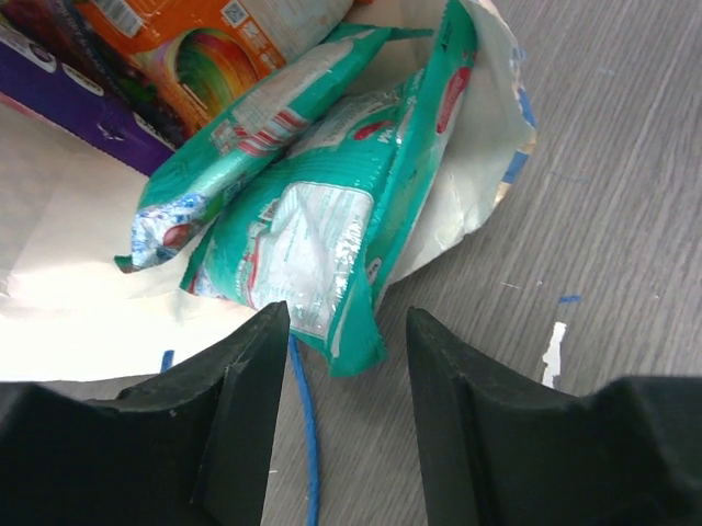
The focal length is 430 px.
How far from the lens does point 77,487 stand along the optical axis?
0.04 m

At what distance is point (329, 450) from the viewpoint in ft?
0.61

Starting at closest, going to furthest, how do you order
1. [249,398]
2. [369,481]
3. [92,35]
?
[249,398], [369,481], [92,35]

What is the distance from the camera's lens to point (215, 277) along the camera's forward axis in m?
0.21

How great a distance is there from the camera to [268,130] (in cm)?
18.7

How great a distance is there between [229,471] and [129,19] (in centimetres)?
25.4

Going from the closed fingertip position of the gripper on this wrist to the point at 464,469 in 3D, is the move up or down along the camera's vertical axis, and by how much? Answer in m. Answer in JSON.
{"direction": "down", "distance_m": 0.018}

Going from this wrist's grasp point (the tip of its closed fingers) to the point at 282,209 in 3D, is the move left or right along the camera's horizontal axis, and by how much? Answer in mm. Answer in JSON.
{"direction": "left", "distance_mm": 27}

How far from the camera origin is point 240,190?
20.4 cm

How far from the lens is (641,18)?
20.2 cm

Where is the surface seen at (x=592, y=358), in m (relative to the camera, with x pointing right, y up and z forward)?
(0.089, -0.035, 0.158)

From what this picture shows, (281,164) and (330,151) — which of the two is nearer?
(330,151)

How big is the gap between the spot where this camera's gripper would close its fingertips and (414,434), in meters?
0.06

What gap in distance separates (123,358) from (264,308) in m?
0.14

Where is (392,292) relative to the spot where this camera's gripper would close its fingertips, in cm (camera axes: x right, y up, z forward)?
(2.1, 0.4, 5.2)

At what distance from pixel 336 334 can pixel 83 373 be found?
16.9cm

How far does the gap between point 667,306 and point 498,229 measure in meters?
0.07

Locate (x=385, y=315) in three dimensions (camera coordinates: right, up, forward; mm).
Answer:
(16, -23, 199)

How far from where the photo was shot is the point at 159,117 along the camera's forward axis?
0.29m

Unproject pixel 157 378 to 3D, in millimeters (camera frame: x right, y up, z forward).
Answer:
(-38, -23, 85)

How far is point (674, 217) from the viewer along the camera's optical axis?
16.4 centimetres

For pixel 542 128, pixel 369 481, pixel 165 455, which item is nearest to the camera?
pixel 165 455

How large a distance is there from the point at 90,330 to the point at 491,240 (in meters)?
0.23

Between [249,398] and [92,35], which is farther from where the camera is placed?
[92,35]

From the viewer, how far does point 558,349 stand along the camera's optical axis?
6.44 inches

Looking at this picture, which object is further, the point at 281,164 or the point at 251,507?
the point at 281,164

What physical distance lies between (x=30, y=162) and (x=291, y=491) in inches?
14.05
